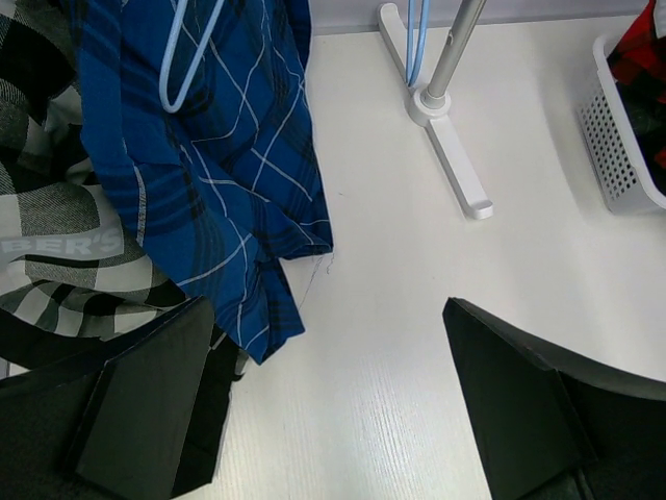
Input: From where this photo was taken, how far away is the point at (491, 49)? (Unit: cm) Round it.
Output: 65 cm
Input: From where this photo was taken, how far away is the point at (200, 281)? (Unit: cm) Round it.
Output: 27 cm
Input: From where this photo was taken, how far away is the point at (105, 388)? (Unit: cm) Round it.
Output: 8 cm
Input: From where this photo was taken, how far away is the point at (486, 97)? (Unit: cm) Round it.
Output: 62 cm
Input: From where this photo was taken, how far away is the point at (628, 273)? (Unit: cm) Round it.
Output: 54 cm
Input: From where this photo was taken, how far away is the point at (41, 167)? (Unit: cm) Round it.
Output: 24 cm
